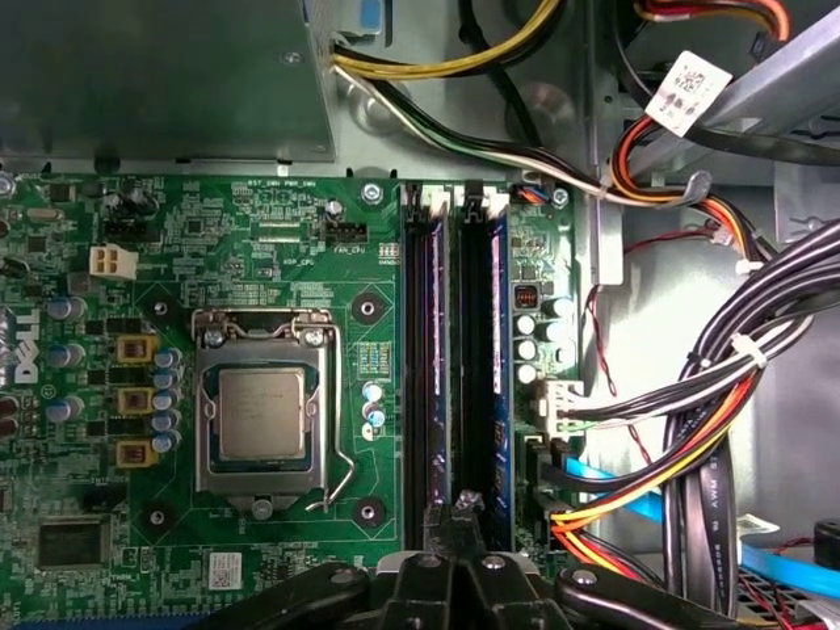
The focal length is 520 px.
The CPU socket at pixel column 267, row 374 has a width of 50 millimeters.
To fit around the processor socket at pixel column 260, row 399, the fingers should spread 30 millimeters.
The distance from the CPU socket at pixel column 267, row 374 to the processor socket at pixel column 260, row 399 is 9 millimeters.
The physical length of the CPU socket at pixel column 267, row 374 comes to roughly 74 millimeters.
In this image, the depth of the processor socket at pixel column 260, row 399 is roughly 186 millimeters.
